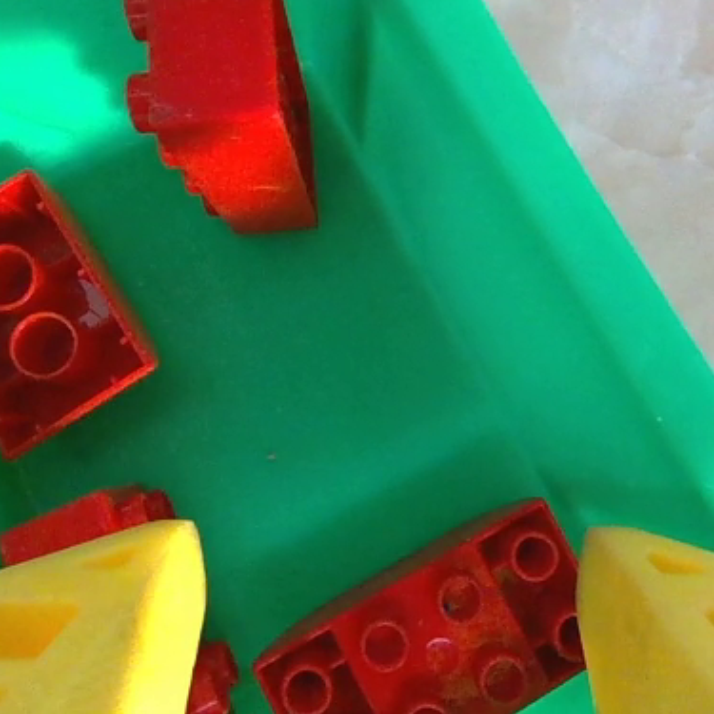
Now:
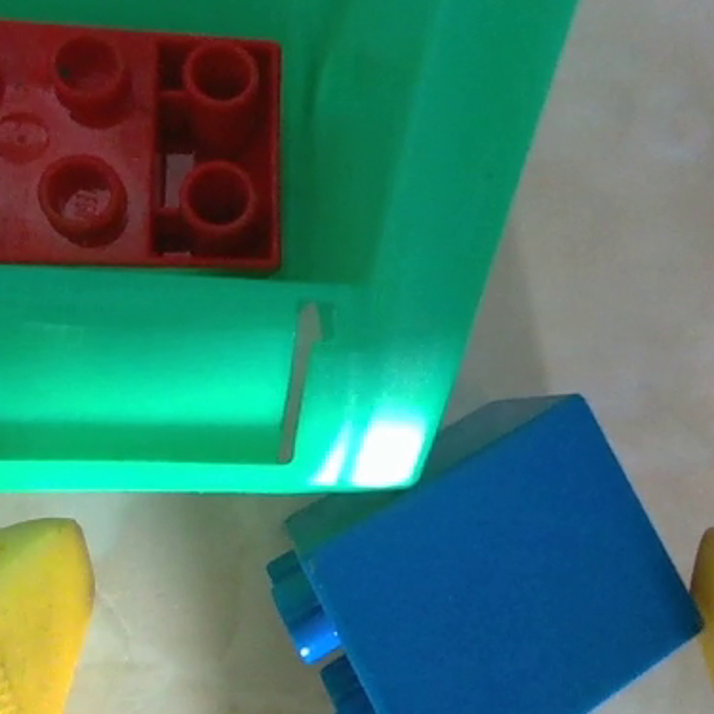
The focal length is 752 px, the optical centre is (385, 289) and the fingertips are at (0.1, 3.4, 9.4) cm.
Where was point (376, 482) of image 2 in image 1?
out of view
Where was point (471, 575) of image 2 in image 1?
out of view
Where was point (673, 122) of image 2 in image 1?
out of view
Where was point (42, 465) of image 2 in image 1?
out of view
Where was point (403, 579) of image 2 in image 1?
out of view
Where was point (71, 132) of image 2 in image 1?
[463, 632]
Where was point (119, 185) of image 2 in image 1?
[507, 651]
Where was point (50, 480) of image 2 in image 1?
out of view
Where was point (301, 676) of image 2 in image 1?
out of view
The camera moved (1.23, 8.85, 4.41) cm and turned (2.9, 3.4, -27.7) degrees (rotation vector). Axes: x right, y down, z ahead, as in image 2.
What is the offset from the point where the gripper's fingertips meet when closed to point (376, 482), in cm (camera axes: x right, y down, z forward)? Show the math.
Same point in image 1: out of view, so can't triangulate
Estimated depth ≈ 8.2 cm
Right of the camera = (x - centre x) · depth / focal length = (376 - 385) · 8.2 / 752 = -0.1 cm
Down from the camera = (y - centre y) · depth / focal length = (482 - 289) · 8.2 / 752 = 2.1 cm
Offset = (right, down, depth) - fingertips = (-0.1, 2.1, 8.2) - (0.1, 3.4, 9.4) = (-0.2, -1.3, -1.2) cm
Between the fingers? maybe
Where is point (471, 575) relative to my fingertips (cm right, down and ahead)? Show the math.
Same point in image 1: out of view, so can't triangulate
Estimated depth ≈ 8.4 cm
Right of the camera = (x - centre x) · depth / focal length = (471 - 385) · 8.4 / 752 = 1.0 cm
Down from the camera = (y - centre y) · depth / focal length = (575 - 289) · 8.4 / 752 = 3.2 cm
Offset = (right, down, depth) - fingertips = (1.0, 3.2, 8.4) - (0.1, 3.4, 9.4) = (0.9, -0.2, -1.0) cm
Between the fingers? yes
